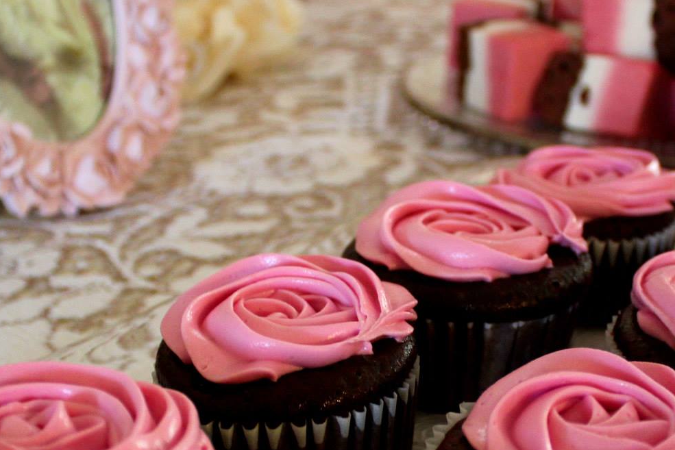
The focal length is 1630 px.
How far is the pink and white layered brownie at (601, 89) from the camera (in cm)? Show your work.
Edge pixels: (536, 90), (669, 109)
Physical span ≈ 5.3 cm
Apparent span = √((669 - 536)² + (109 - 90)²) = 134 px
Distance = focal length · physical span / apparent span = 1630 · 5.3 / 134 = 64.5 cm
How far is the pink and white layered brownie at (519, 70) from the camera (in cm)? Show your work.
Edge pixels: (465, 45), (569, 44)
Physical span ≈ 4.3 cm
Apparent span = √((569 - 465)² + (45 - 44)²) = 104 px
Distance = focal length · physical span / apparent span = 1630 · 4.3 / 104 = 67.4 cm
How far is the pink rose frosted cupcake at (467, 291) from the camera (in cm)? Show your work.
Edge pixels: (564, 205), (424, 411)
Physical span ≈ 7.2 cm
Apparent span = √((564 - 424)² + (411 - 205)²) = 249 px
Distance = focal length · physical span / apparent span = 1630 · 7.2 / 249 = 47.1 cm
